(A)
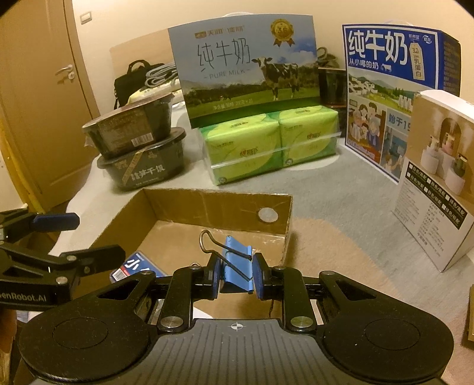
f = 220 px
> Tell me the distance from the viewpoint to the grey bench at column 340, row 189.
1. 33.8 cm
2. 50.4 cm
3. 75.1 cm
1. 33.8 cm
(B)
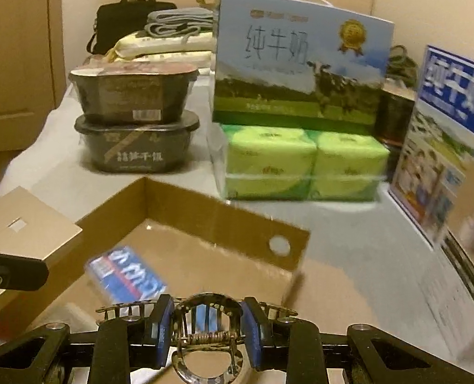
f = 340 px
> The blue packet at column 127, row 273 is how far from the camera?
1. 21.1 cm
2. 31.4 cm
2. 31.4 cm
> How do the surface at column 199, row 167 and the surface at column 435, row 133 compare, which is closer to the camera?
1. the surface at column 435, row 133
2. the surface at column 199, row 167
1. the surface at column 435, row 133
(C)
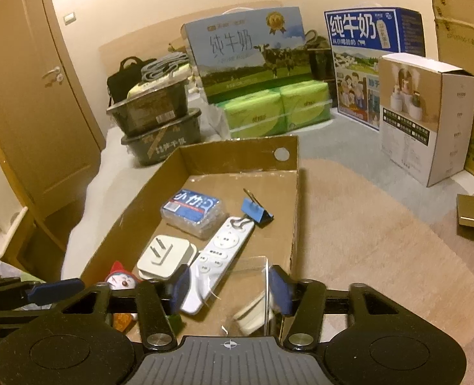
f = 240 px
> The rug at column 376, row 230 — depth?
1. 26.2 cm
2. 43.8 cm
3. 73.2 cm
1. 26.2 cm
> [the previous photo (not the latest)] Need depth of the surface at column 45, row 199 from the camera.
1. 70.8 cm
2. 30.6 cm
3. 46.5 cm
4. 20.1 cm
3. 46.5 cm
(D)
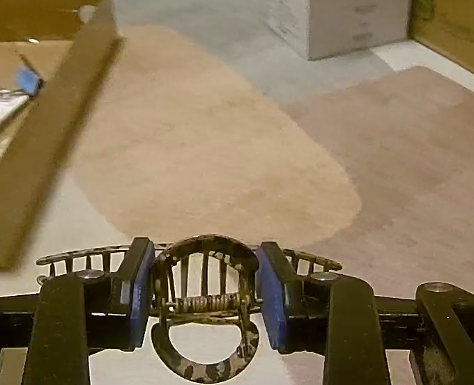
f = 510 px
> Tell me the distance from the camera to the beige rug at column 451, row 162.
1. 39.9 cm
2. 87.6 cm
1. 39.9 cm
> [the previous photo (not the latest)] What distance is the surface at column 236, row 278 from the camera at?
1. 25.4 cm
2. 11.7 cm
1. 25.4 cm
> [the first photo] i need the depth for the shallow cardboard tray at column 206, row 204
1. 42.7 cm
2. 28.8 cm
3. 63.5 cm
2. 28.8 cm
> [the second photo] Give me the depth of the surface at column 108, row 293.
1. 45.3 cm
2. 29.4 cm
2. 29.4 cm
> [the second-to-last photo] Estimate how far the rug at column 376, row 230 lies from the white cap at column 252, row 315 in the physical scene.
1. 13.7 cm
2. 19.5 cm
2. 19.5 cm
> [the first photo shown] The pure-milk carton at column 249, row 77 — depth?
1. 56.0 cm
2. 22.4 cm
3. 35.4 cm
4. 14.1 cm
3. 35.4 cm
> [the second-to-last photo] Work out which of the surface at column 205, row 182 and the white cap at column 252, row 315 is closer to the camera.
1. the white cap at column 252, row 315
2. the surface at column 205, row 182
1. the white cap at column 252, row 315
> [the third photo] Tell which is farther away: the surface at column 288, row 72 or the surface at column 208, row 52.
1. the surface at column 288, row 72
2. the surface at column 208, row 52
1. the surface at column 288, row 72
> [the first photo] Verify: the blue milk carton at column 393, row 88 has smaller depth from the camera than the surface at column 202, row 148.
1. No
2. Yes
2. Yes
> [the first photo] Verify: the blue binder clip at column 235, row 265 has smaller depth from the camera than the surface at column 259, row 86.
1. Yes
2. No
1. Yes
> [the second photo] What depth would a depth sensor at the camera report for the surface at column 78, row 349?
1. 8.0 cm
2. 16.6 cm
1. 8.0 cm
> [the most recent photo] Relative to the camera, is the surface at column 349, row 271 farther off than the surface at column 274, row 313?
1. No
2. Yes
2. Yes
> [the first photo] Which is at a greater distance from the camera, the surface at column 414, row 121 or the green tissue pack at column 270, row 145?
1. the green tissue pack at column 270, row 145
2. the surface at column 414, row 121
1. the green tissue pack at column 270, row 145
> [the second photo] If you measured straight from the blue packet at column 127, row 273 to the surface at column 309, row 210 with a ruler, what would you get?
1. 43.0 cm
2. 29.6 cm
2. 29.6 cm
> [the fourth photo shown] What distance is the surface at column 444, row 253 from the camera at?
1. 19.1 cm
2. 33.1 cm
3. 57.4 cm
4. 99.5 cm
2. 33.1 cm
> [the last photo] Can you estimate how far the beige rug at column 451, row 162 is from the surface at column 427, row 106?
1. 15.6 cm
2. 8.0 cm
2. 8.0 cm
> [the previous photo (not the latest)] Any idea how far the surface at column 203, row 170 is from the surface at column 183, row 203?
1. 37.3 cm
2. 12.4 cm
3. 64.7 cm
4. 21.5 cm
2. 12.4 cm
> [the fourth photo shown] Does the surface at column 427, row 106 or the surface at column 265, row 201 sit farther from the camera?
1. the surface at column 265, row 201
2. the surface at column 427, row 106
2. the surface at column 427, row 106
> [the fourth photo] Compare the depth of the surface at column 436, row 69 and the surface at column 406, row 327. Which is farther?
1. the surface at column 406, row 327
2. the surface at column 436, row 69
2. the surface at column 436, row 69
